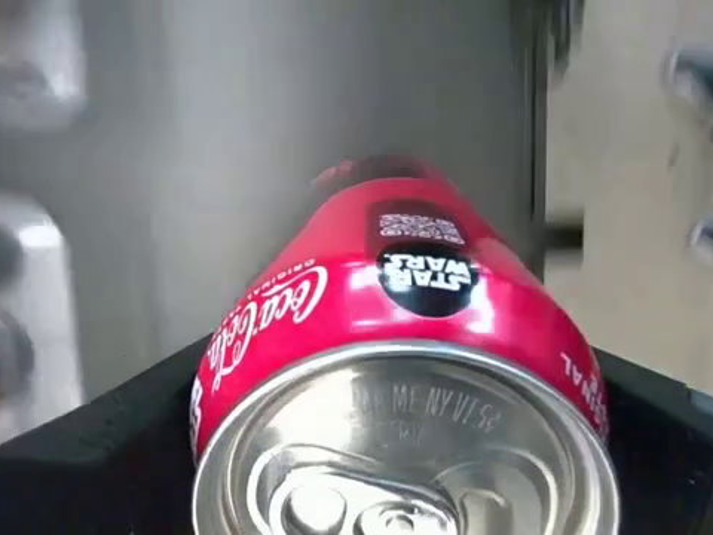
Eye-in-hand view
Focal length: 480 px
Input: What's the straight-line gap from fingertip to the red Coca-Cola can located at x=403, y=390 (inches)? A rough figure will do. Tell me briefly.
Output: Around 2 in to the red Coca-Cola can located at x=403, y=390.
